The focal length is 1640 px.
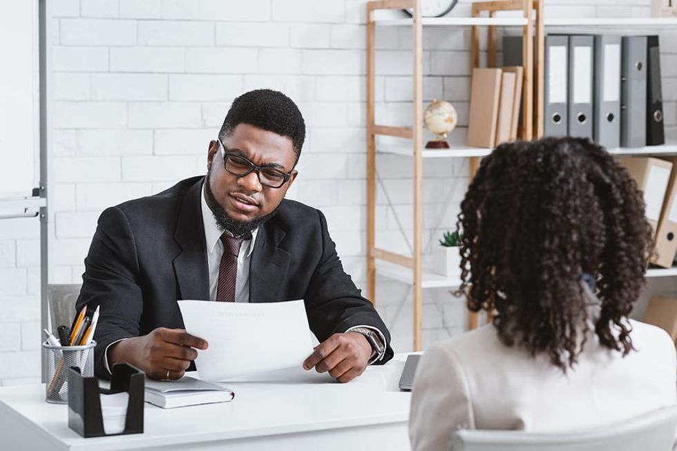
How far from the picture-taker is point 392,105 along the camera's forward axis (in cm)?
600

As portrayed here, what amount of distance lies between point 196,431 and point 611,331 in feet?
2.79

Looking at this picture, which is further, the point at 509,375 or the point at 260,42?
the point at 260,42

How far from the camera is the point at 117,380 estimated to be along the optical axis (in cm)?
288

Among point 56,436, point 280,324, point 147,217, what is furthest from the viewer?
point 147,217

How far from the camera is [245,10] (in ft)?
18.5

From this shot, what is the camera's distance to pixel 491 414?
192 cm

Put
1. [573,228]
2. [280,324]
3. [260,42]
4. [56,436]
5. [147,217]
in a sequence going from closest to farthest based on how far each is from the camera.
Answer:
[573,228], [56,436], [280,324], [147,217], [260,42]

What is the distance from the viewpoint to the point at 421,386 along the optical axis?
1975 mm

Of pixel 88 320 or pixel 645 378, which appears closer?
pixel 645 378

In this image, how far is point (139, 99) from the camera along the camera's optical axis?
548cm

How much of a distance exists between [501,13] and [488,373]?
4339 mm

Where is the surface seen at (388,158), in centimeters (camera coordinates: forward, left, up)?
(603, -18, 25)

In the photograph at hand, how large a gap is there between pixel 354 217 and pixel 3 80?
180 centimetres

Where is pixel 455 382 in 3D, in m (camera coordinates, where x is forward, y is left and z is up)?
(1.91, -0.14, -0.18)

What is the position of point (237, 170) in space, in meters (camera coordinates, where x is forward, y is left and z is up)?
(3.73, 0.23, 0.13)

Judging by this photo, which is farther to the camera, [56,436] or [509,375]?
[56,436]

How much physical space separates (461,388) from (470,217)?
0.85 ft

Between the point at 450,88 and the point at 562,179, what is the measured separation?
166 inches

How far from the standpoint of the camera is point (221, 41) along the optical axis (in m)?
5.61

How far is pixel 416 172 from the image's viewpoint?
18.0 ft

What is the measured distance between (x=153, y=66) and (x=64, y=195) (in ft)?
1.73

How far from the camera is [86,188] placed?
5.42 metres
